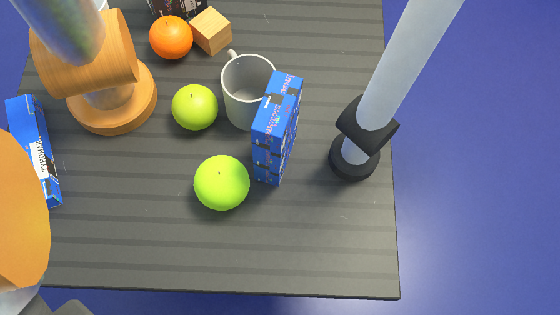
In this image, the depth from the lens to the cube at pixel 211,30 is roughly 78 centimeters.
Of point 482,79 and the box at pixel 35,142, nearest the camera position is the box at pixel 35,142.
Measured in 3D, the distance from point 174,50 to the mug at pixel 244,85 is 13 centimeters.
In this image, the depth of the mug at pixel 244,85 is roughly 79 centimeters.
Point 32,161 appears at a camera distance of 70 centimeters.
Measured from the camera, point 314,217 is 71 centimeters away.
